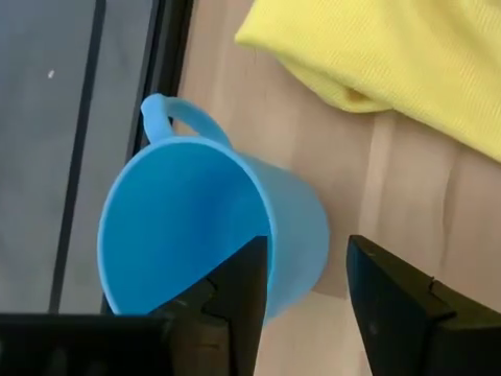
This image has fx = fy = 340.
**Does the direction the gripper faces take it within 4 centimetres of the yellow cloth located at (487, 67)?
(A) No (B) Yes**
(A) No

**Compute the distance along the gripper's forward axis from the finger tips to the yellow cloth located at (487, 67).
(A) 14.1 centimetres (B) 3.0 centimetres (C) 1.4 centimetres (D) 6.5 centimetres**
(D) 6.5 centimetres

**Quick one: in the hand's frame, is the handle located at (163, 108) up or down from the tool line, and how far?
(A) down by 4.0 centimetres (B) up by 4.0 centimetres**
(B) up by 4.0 centimetres

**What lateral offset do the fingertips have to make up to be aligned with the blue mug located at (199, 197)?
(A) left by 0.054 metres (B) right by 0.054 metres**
(A) left by 0.054 metres

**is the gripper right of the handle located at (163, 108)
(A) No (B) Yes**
(B) Yes

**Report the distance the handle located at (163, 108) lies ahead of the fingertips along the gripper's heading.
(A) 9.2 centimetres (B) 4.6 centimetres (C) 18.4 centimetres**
(B) 4.6 centimetres

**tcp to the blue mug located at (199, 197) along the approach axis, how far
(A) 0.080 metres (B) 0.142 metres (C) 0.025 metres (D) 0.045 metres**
(A) 0.080 metres

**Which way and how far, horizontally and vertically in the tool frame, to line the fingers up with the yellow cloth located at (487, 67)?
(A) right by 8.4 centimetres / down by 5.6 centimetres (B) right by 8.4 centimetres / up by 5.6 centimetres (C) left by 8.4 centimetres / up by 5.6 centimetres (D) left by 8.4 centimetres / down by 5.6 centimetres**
(B) right by 8.4 centimetres / up by 5.6 centimetres

